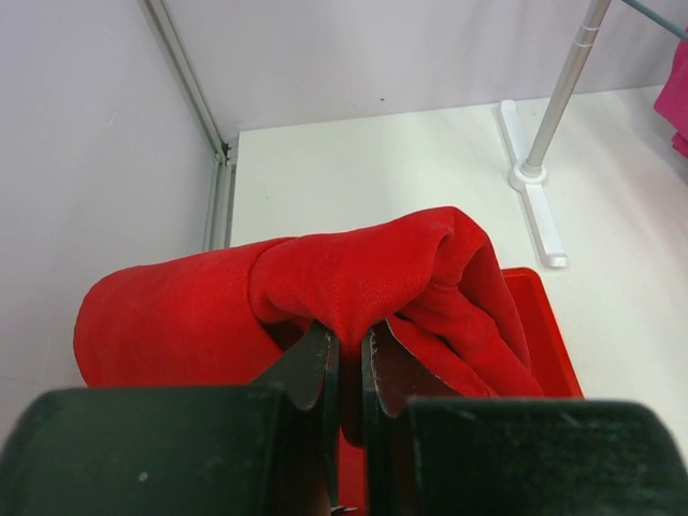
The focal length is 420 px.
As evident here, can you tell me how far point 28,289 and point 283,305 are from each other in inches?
13.17

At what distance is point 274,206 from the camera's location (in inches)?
29.35

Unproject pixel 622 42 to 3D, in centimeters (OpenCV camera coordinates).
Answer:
(49.8, -39.4, 75.7)

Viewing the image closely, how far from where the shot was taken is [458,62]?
2.500ft

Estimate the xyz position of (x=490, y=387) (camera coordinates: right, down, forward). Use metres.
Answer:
(0.061, 0.055, 0.179)

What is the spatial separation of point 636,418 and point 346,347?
0.244 feet

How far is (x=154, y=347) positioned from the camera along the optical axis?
162mm

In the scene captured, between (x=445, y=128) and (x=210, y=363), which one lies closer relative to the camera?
(x=210, y=363)

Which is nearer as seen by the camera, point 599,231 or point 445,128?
point 599,231

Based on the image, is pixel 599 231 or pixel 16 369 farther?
pixel 599 231

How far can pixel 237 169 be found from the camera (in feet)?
2.63

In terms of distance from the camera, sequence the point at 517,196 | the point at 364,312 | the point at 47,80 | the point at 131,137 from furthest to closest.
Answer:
the point at 517,196, the point at 131,137, the point at 47,80, the point at 364,312

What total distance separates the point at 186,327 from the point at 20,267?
28.8cm

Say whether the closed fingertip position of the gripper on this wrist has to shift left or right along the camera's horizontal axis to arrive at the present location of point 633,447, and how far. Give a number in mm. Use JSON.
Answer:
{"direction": "right", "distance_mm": 20}

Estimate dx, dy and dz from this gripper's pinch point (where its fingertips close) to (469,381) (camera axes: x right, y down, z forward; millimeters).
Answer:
(47, 30, 18)

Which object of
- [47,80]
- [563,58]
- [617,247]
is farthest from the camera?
[563,58]

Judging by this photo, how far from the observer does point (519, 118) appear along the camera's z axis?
79.2 cm

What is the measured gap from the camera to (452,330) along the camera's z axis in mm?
159

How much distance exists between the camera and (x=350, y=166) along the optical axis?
784 mm

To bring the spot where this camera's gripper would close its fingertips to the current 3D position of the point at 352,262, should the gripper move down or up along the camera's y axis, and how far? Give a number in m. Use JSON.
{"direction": "up", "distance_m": 0.018}

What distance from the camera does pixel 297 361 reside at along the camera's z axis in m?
0.09

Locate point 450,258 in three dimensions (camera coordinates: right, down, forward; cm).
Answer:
(3.2, 0.0, 13.1)

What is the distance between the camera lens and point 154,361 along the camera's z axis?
16.4cm

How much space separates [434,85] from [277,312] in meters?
0.77

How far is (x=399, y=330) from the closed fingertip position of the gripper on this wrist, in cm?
1.8

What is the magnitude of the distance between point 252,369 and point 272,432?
0.12 meters

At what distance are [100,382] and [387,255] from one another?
0.487 feet
